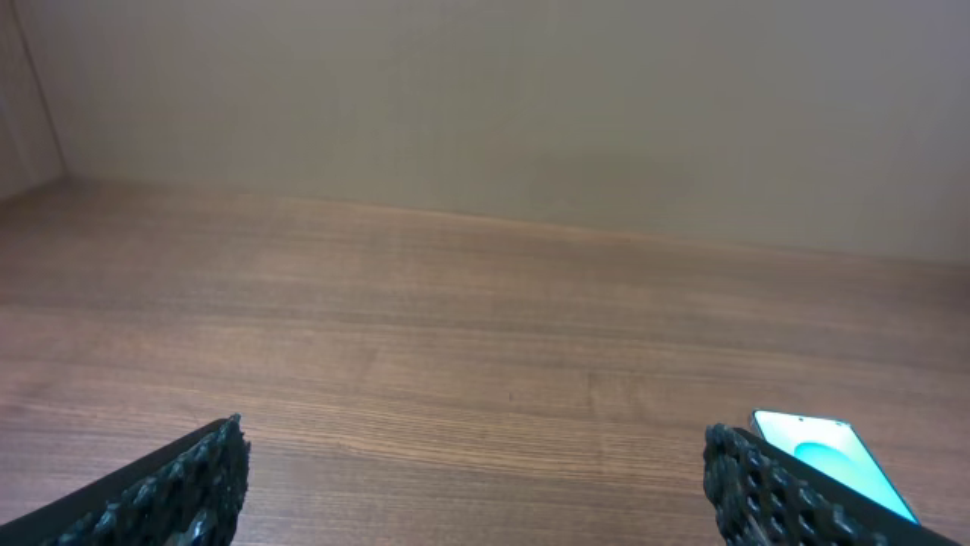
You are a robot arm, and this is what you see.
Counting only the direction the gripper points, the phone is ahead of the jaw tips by 7 in.
